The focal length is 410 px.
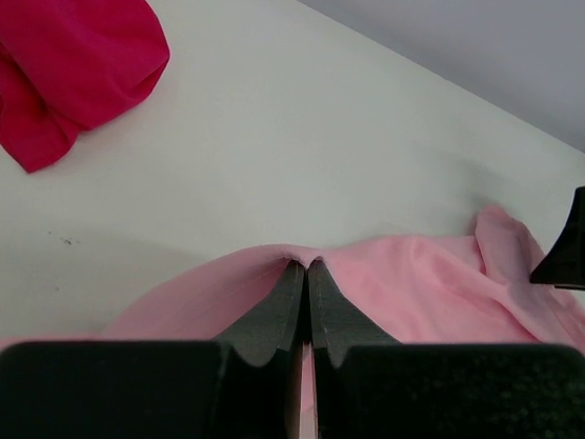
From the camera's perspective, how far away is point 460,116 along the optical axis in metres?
0.637

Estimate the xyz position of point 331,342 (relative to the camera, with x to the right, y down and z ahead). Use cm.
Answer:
(0.7, 2.3, 7.6)

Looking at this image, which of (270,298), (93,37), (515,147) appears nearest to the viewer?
(270,298)

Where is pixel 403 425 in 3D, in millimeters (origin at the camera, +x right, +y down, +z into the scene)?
(8, 15, 29)

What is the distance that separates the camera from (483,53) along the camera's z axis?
2.206 feet

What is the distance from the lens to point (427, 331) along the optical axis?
0.364m

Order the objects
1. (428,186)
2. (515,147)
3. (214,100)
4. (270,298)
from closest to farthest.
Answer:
(270,298) → (214,100) → (428,186) → (515,147)

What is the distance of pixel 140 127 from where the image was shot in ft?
1.156

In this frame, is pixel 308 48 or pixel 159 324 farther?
pixel 308 48

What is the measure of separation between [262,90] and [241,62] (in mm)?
41

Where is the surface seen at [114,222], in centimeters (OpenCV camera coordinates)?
(-12.7, 0.2, 30.0)

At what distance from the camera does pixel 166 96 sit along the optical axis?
0.384m

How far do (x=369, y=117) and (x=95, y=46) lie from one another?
32.4cm

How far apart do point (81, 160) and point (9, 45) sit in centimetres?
8.3

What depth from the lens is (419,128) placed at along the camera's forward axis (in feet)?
1.832

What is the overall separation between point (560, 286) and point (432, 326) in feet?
0.575

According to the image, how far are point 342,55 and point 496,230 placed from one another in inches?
12.16

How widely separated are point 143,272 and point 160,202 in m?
0.060

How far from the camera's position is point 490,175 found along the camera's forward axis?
58.3cm

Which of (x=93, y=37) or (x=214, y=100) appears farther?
(x=214, y=100)

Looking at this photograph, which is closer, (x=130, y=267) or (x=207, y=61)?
(x=130, y=267)

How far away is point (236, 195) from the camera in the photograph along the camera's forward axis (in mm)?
362

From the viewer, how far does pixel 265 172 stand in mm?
391
